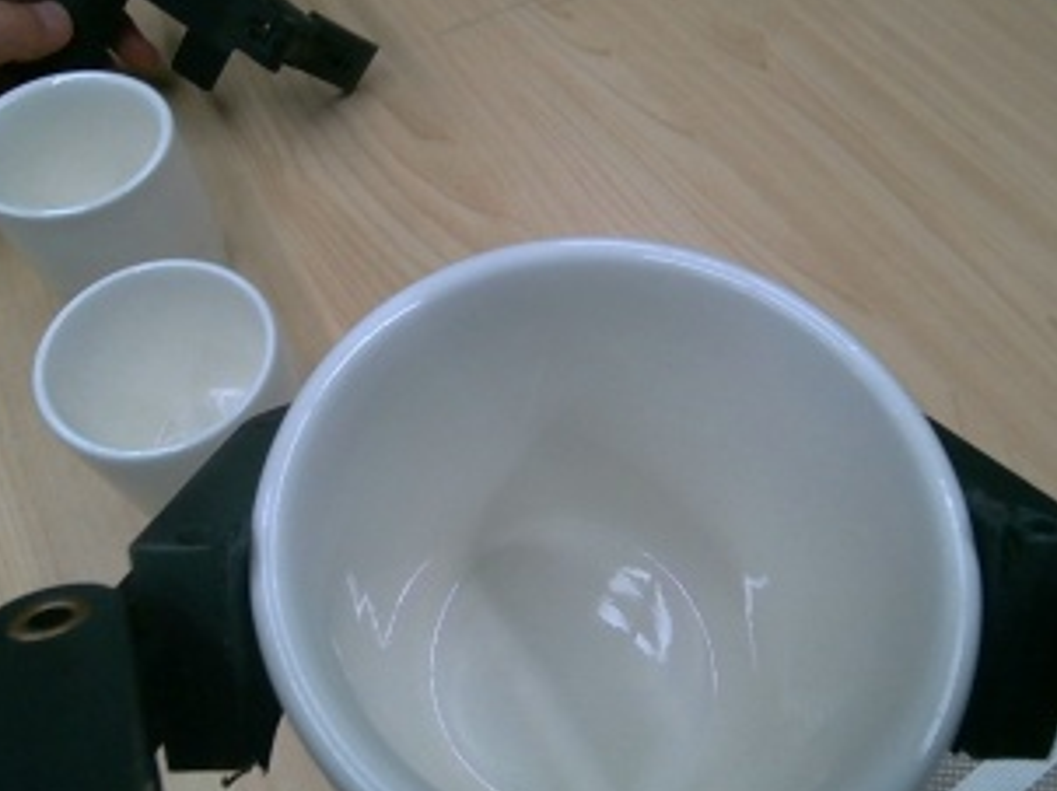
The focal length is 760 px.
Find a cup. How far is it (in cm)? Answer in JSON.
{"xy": [617, 533], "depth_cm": 10.7}
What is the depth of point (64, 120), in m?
0.250
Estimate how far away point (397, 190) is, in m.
0.321
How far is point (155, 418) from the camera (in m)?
0.244
